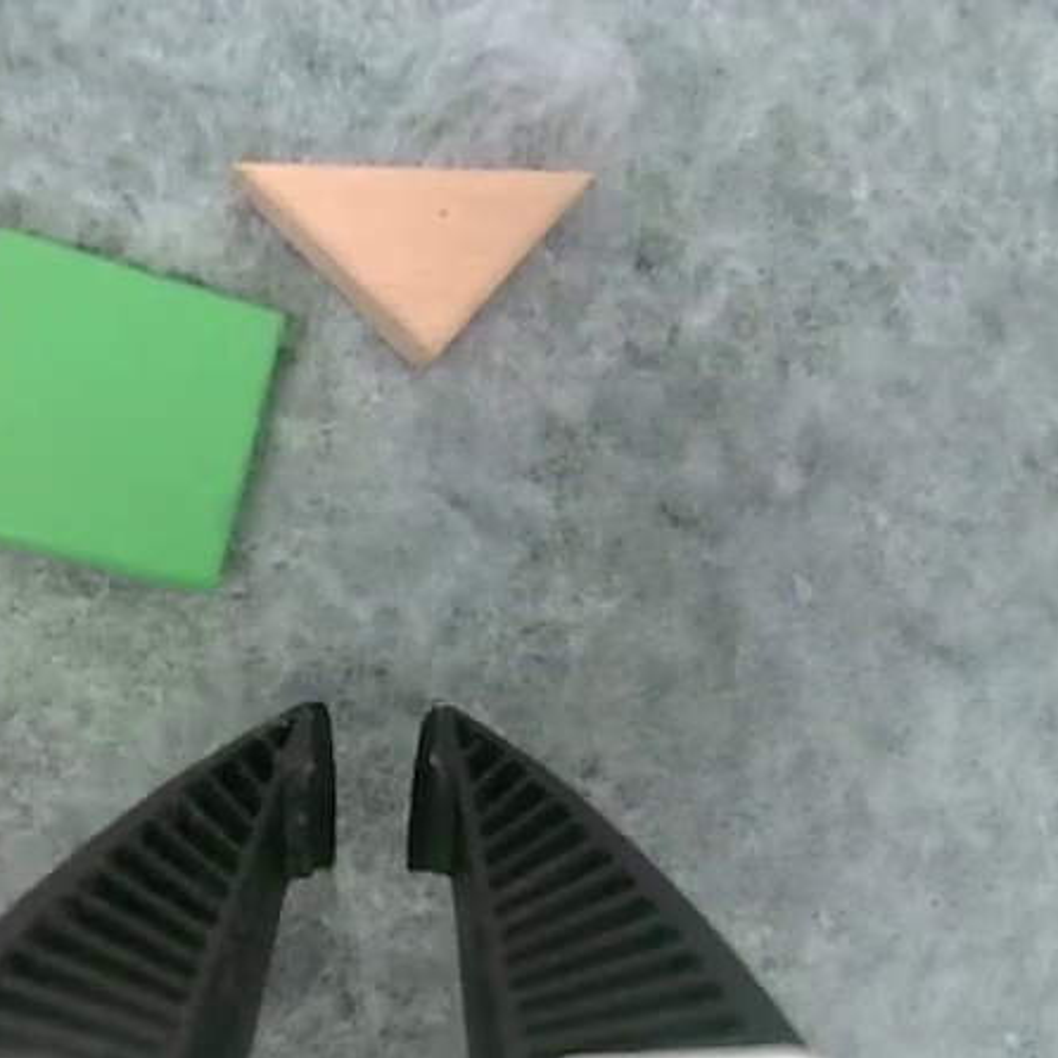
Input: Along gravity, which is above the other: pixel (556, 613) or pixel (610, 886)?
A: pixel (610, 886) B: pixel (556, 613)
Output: A
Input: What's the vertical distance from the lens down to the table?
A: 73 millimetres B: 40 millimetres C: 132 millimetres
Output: C
